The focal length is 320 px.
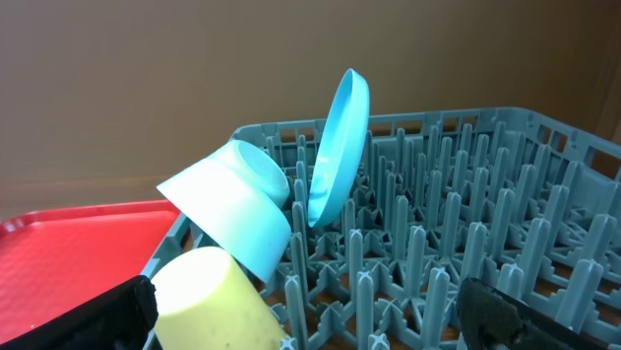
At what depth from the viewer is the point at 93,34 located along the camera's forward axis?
1.731 feet

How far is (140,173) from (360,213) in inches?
18.71

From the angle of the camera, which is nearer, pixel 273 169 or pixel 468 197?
pixel 273 169

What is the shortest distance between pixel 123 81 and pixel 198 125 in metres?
0.148

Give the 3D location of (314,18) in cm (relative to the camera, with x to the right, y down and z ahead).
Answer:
(0.6, -25.5, 51.8)

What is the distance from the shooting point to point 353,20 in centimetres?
52.0

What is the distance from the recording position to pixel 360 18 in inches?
20.42

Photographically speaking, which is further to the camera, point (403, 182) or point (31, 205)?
point (31, 205)

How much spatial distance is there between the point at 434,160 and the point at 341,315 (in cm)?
33.9

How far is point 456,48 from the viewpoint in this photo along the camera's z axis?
1.774 ft

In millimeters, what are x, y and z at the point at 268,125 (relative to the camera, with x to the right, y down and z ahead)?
(-74, -86, 561)

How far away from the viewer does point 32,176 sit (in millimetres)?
653

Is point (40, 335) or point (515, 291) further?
point (515, 291)

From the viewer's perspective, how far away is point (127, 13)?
0.513 meters

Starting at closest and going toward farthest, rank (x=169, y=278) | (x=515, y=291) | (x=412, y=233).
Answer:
(x=169, y=278)
(x=515, y=291)
(x=412, y=233)

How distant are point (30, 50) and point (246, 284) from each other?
0.627 m

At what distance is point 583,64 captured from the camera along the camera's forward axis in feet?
1.812

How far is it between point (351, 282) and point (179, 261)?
6.18 inches

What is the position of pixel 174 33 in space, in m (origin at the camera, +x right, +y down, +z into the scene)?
(-0.227, -0.237, 0.527)

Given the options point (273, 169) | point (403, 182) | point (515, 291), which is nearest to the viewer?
point (515, 291)

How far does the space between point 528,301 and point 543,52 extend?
45.2cm

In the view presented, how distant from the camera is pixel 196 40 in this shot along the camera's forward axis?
533 mm

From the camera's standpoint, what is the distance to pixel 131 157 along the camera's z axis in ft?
2.067
